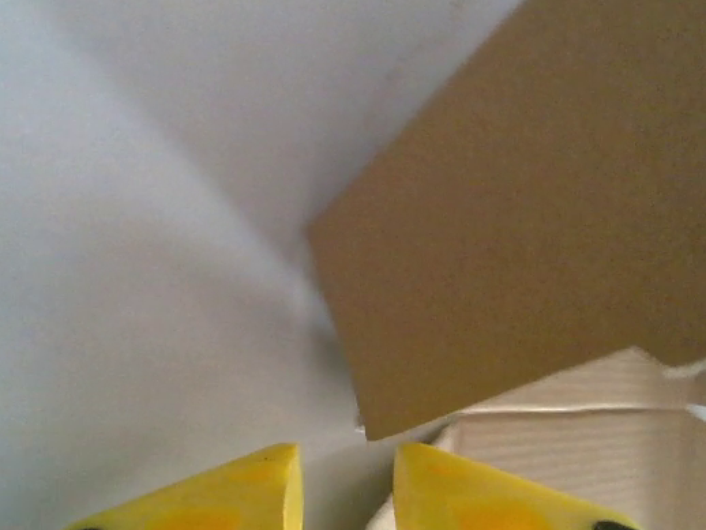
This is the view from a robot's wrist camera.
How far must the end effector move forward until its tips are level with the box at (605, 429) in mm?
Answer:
91 mm
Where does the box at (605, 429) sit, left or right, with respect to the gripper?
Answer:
right
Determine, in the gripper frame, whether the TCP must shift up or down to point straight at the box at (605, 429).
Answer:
down
